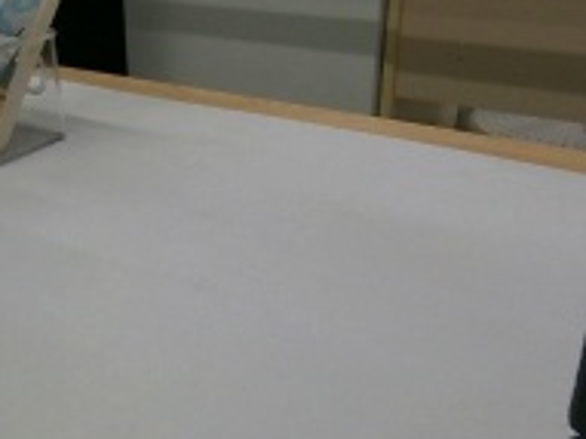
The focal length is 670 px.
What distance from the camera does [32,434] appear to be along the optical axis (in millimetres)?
209

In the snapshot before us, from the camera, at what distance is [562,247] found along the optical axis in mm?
332

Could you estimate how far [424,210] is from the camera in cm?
36.5

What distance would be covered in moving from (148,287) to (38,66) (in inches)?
8.69

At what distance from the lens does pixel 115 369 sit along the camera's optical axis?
0.241m

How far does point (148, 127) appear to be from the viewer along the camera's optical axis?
0.483 metres

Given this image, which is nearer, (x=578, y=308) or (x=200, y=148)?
(x=578, y=308)

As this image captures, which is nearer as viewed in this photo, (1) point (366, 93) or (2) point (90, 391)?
(2) point (90, 391)

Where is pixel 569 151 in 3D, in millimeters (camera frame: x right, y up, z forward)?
(191, 46, 500)

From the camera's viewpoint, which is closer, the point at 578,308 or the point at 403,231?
the point at 578,308

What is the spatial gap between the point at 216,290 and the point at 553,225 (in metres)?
0.175

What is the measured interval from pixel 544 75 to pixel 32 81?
1228mm

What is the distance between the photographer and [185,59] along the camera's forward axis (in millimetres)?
1781

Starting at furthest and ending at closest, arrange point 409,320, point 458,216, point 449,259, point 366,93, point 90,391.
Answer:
point 366,93, point 458,216, point 449,259, point 409,320, point 90,391

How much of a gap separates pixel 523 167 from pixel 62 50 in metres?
1.342

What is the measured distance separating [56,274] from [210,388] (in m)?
0.109

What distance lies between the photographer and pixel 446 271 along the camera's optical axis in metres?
0.311

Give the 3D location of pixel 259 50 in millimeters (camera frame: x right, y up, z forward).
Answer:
(-88, 413, 1672)

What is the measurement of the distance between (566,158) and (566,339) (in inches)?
10.11

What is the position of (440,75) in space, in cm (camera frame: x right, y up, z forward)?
(31.6, 31.4, 154.1)

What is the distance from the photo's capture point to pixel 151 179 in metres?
0.399

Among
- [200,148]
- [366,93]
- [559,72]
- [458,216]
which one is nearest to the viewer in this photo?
[458,216]

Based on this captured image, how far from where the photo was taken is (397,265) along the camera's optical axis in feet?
1.027
